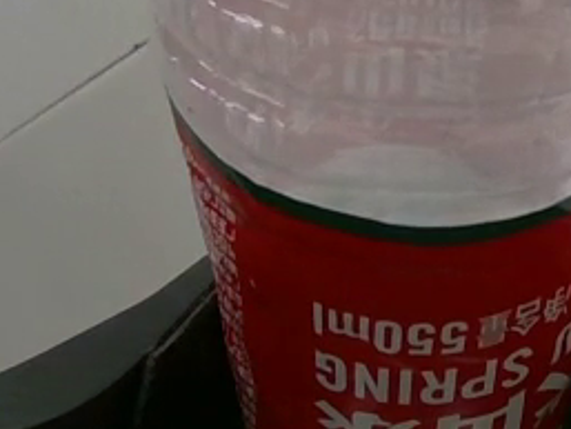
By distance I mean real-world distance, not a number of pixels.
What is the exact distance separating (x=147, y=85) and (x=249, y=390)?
0.472 meters

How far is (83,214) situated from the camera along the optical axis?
591 millimetres

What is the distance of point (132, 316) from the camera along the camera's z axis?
0.111 meters

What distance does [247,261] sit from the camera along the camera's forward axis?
0.304 feet

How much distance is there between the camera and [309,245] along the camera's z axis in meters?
0.084

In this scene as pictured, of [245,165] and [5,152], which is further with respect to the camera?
[5,152]

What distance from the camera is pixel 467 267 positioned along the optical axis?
0.081m

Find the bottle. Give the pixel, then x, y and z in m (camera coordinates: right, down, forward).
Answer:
(407, 276), at (0.012, 0.006, 0.082)

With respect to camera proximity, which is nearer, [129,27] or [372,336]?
[372,336]

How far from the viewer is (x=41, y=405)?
84mm

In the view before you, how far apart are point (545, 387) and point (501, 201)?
0.035 metres

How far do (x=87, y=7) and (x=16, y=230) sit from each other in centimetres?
14.8

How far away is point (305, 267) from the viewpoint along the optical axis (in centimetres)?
8.6

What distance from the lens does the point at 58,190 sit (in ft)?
1.912

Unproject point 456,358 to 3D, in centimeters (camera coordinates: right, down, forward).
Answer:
(1.8, 1.5, 9.1)

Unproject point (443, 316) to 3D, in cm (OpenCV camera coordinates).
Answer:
(1.6, 1.0, 8.6)

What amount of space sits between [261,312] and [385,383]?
0.051 feet
